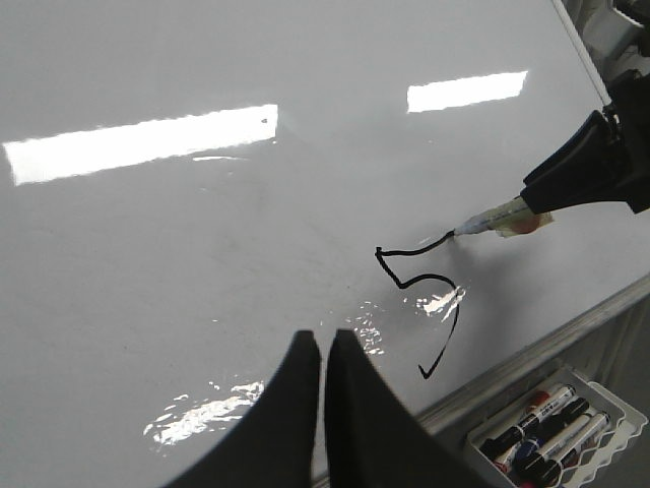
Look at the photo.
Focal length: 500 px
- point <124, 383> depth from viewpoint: 28 centimetres
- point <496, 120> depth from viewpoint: 51 centimetres
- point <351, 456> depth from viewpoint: 7 centimetres
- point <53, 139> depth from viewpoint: 29 centimetres
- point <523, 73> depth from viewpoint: 55 centimetres
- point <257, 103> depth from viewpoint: 37 centimetres
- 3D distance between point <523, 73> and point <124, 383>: 50 centimetres
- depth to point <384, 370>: 36 centimetres
